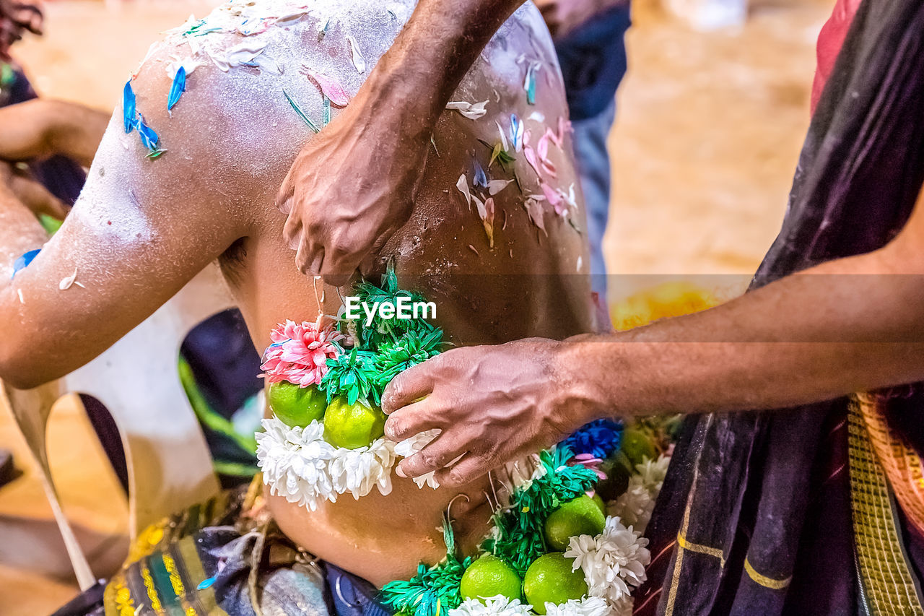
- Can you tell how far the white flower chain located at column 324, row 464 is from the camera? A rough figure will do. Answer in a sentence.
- In camera coordinates, the white flower chain located at column 324, row 464 has a depth of 84 cm.
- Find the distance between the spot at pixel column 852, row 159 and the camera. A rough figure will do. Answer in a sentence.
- The camera is separated from the spot at pixel column 852, row 159 by 78 cm.
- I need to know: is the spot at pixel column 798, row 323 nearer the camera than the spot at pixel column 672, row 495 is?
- yes
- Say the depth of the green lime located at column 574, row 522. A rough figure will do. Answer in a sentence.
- The depth of the green lime located at column 574, row 522 is 91 cm.
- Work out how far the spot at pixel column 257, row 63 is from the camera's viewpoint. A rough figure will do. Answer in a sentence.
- The range from the camera to the spot at pixel column 257, row 63 is 86 cm.
